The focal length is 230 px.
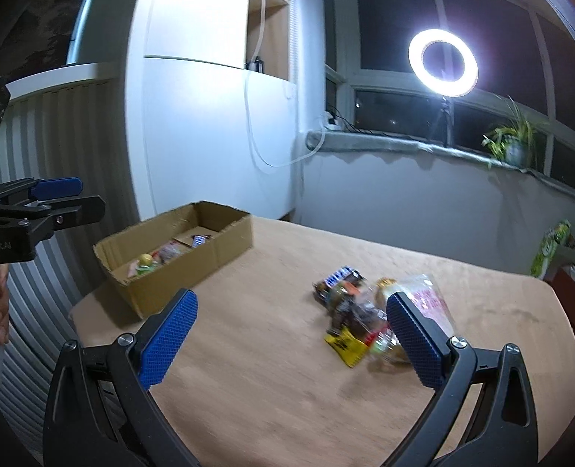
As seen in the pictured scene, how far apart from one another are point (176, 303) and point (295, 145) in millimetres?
855

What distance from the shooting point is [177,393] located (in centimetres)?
16.3

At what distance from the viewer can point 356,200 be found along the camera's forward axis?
0.833m

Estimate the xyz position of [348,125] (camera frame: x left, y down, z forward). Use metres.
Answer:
(-0.394, -0.694, 1.314)

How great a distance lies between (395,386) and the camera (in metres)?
0.170

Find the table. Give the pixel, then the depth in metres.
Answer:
(274, 393), 0.175 metres

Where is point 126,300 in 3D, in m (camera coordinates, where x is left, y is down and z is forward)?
(0.209, 0.088, 0.234)

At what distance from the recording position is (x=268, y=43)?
2.291 feet

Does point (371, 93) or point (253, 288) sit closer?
point (253, 288)

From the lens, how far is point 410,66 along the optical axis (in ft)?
3.367

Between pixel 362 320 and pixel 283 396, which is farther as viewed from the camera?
pixel 362 320

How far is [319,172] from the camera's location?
34.07 inches

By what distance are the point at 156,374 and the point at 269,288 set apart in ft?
0.850

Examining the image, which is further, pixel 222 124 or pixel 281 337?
pixel 222 124

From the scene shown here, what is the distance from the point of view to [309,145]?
2.706 feet

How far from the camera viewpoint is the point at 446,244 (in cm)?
70.7

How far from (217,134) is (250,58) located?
52.4 cm

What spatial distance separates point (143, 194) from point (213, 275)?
20.9 cm
